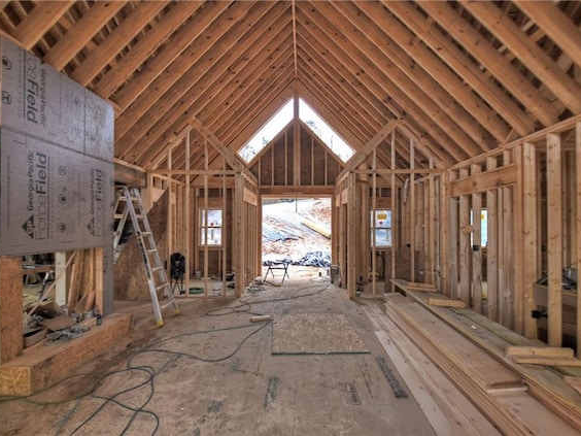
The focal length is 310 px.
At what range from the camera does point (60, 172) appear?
11.8 feet

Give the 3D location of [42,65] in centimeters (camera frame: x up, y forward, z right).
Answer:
(168, 337, -273)

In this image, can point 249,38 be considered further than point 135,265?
No

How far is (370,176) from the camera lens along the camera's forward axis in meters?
9.04

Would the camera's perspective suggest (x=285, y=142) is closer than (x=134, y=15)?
No

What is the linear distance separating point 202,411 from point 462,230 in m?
5.11

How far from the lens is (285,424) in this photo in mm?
2577

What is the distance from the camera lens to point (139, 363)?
3.69 metres

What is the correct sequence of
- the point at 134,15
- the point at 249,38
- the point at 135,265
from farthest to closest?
the point at 135,265
the point at 249,38
the point at 134,15

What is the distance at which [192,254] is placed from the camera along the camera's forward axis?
9.70 metres

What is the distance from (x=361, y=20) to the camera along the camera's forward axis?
15.5 ft

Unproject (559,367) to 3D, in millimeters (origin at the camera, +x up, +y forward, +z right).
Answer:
(-1487, 3052, 2684)

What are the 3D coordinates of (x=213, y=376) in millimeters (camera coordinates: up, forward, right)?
(-1752, 3383, -848)

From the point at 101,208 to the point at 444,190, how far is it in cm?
624

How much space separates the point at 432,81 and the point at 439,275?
3818mm

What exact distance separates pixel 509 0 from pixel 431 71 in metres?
1.24

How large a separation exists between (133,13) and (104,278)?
142 inches

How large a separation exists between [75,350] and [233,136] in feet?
20.4

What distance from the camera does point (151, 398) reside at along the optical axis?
2.94 m

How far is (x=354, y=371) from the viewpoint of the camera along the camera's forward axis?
3.49 meters

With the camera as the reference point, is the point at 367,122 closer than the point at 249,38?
No

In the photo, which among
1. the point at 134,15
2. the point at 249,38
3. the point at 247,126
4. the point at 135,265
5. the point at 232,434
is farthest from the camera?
the point at 247,126

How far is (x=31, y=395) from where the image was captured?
9.73 ft
